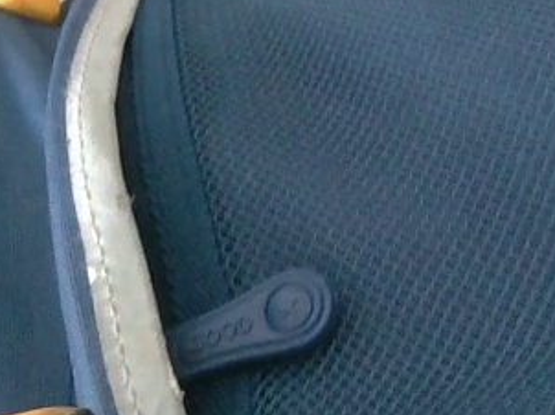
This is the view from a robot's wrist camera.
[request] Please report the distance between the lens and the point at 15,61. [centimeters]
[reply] Looks like 18.3cm.
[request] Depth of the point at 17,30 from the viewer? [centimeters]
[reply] Maybe 19.4cm.
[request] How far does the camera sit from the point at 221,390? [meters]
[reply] 0.122m, roughly.
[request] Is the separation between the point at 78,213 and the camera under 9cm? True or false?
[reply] false
